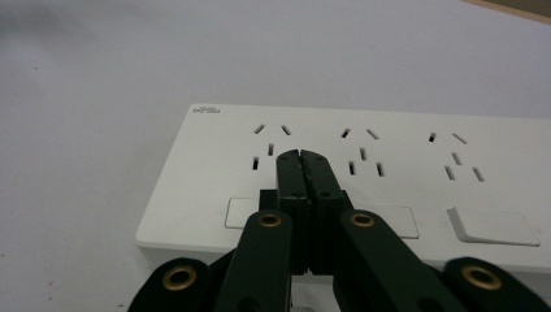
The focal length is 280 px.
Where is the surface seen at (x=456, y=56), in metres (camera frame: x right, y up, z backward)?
(0.160, 0.087, -0.247)

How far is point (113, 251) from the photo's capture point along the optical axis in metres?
0.125

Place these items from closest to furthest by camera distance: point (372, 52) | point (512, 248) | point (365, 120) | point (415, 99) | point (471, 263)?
point (471, 263) < point (512, 248) < point (365, 120) < point (415, 99) < point (372, 52)

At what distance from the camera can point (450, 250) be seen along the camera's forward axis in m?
0.101

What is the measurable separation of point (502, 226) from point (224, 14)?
0.305m

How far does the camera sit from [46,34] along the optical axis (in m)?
0.272

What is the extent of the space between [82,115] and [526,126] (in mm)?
267

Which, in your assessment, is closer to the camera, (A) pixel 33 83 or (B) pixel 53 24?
(A) pixel 33 83

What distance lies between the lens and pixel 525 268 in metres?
0.098

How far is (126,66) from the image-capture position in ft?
0.761

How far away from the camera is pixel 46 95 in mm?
204

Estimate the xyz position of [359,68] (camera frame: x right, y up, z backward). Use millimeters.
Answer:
(69, 72, -231)

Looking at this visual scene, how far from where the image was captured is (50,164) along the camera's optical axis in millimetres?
160

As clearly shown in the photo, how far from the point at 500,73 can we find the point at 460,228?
0.190 meters

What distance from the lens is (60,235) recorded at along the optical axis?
0.428 feet

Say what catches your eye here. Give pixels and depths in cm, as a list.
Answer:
- flat rocker switch [494,226]: 10.7 cm

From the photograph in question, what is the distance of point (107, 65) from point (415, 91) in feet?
0.808

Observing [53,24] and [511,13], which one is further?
[511,13]
